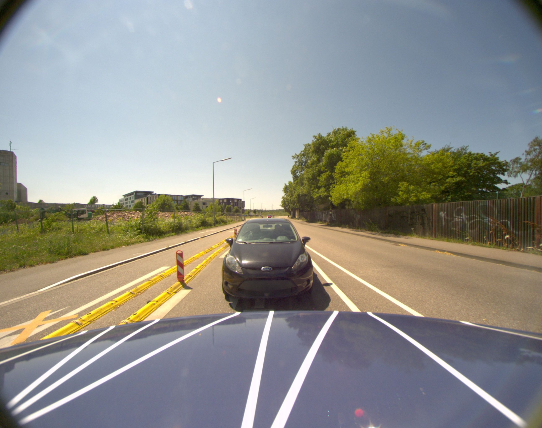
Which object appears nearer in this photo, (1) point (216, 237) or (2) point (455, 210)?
(2) point (455, 210)

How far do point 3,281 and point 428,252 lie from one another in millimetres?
14447

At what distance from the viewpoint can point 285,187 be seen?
63.6 m

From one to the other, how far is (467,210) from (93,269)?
1559 cm

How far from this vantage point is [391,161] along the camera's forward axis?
1402 cm

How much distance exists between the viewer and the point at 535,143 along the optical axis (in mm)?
45362

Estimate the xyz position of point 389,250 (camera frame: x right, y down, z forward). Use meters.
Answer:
(5.63, 1.62, 9.09)

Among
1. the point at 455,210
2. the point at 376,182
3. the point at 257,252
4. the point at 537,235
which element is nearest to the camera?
the point at 257,252

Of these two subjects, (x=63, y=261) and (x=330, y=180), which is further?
(x=330, y=180)

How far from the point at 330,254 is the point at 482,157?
195 feet

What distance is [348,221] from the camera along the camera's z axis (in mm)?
20978

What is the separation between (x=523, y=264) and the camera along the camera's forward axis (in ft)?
19.9

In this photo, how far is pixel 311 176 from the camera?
24434mm

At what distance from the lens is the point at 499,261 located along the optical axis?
6438mm

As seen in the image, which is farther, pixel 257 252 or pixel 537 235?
pixel 537 235

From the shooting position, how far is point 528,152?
46544 mm

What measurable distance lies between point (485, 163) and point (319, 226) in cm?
4647

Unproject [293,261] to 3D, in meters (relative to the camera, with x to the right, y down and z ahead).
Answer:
(0.38, 0.80, 3.36)

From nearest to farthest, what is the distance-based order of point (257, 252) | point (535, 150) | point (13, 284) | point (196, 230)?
point (257, 252) → point (13, 284) → point (196, 230) → point (535, 150)

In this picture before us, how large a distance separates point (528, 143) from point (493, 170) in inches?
452

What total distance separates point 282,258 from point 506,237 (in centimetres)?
1001

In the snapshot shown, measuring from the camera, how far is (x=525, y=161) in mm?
46543

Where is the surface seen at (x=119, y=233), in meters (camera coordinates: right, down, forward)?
(-10.68, 1.25, 13.32)
